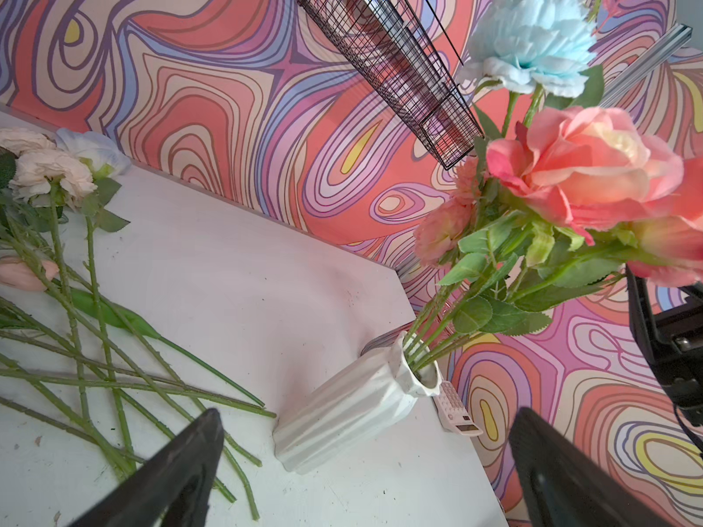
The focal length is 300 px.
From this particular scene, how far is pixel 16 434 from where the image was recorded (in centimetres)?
27.5

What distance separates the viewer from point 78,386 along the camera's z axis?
12.38 inches

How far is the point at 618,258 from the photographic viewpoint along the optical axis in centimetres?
18.7

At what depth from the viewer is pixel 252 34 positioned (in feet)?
1.593

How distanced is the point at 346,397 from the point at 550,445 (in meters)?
0.292

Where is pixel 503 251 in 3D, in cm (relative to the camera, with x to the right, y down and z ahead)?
(10.5, -0.8, 19.7)

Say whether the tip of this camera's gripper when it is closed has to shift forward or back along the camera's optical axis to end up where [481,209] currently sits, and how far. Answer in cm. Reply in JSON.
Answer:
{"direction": "forward", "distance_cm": 12.1}

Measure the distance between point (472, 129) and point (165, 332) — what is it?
0.736 metres

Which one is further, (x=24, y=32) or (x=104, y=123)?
(x=104, y=123)

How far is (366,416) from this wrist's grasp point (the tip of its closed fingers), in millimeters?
258

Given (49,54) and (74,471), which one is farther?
(49,54)

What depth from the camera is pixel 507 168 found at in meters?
0.153

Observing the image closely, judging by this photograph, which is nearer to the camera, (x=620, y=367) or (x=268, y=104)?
(x=268, y=104)

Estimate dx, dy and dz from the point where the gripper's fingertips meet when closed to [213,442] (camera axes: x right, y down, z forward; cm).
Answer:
(-4.7, 0.3, 0.1)

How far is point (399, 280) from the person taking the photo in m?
1.098

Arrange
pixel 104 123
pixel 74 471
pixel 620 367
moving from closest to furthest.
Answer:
pixel 74 471 → pixel 104 123 → pixel 620 367

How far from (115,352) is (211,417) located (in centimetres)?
35.0

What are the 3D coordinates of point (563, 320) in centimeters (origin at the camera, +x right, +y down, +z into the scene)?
(53.7, 13.3, 71.8)

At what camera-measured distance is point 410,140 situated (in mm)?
723

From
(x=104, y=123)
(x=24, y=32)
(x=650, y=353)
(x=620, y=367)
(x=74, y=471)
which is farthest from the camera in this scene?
(x=620, y=367)

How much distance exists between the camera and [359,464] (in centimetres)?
48.9

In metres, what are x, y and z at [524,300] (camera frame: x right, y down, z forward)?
(0.143, 0.028, 0.235)

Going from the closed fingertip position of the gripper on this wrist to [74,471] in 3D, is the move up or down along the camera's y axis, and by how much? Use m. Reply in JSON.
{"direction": "down", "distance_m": 0.127}

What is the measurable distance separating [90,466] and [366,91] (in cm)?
66.2

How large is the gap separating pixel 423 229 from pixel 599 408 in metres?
0.688

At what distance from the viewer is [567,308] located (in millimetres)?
718
